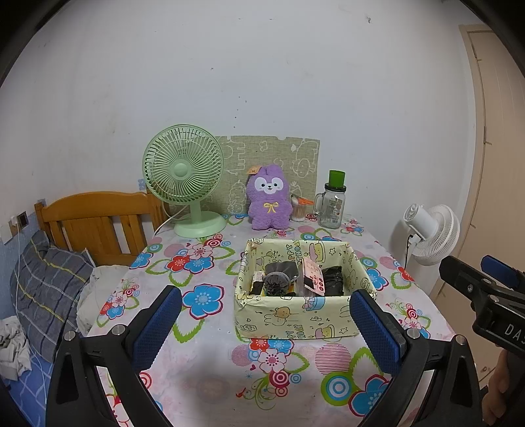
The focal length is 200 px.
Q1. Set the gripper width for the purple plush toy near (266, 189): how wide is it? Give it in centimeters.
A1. 12.5 cm

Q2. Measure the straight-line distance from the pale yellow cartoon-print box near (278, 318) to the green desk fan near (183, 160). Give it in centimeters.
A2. 40.5 cm

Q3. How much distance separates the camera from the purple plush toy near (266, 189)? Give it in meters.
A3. 0.630 m

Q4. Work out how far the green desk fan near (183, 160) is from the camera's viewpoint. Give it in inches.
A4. 17.4 in

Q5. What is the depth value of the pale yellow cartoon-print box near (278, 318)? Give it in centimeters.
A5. 25.3 cm

